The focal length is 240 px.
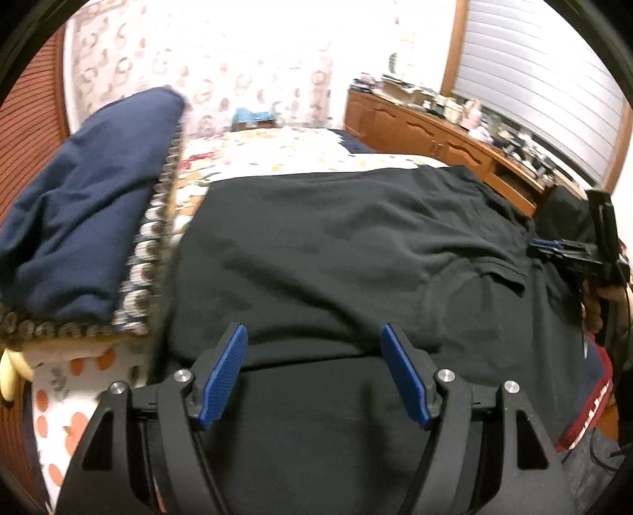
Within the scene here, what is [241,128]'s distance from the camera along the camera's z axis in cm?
159.6

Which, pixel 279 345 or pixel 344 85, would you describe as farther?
pixel 344 85

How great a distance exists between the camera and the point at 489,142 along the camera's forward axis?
40.69 inches

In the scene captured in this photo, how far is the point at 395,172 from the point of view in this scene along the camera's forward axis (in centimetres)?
32.9

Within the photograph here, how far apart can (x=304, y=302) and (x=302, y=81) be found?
84.06 inches

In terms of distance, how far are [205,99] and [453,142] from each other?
1796mm

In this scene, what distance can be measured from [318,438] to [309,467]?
0.71 inches

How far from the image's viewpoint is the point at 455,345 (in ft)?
0.50

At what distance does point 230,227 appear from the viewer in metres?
0.19

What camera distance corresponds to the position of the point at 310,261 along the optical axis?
187mm

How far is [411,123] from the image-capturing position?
1.39 metres

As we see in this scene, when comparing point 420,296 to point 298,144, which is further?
point 298,144

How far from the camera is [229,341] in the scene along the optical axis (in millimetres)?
97

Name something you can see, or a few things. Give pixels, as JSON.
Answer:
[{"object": "folded navy cloth", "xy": [82, 209]}]

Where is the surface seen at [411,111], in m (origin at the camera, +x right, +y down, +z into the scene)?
(0.664, -1.042, 1.338)

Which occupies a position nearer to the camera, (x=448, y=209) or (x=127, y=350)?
(x=127, y=350)

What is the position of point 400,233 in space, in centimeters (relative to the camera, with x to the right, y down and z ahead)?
(8.6, -3.1, 23.2)

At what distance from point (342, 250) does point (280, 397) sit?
12.5 centimetres
